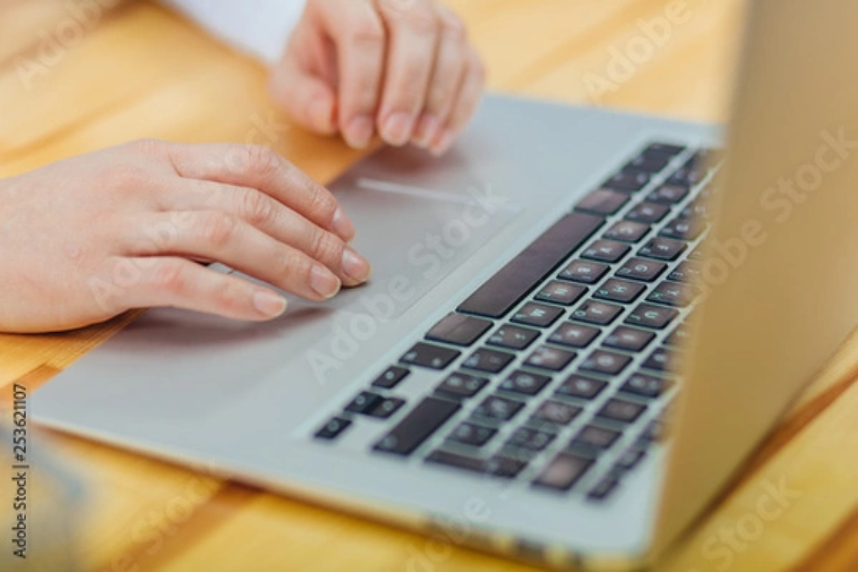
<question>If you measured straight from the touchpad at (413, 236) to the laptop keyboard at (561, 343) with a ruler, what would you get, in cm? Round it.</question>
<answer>14</answer>
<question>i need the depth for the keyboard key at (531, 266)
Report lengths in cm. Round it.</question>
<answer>77</answer>
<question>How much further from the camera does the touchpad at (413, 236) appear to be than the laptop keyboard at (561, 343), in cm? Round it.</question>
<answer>12</answer>
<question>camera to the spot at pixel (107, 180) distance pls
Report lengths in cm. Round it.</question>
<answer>77</answer>
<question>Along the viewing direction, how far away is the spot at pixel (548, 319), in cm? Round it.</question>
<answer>72</answer>
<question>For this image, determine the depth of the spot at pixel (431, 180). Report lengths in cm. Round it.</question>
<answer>88</answer>
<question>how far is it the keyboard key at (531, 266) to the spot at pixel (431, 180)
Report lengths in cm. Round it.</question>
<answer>13</answer>
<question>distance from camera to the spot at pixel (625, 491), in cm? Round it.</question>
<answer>62</answer>
